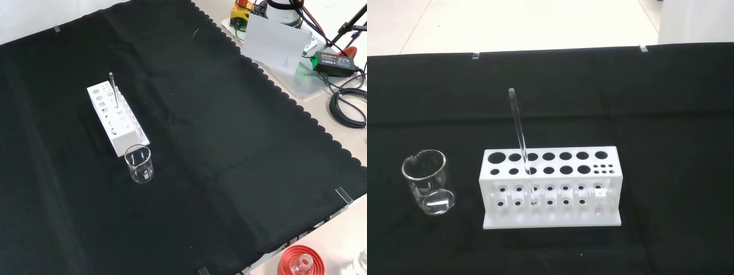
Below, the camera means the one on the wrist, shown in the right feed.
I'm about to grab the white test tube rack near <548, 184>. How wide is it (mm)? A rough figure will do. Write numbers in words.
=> one hundred thirty-three millimetres
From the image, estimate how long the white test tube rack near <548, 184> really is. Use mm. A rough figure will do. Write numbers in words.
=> two hundred twenty-six millimetres
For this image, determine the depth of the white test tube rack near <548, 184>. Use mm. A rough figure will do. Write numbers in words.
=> five hundred seventy millimetres
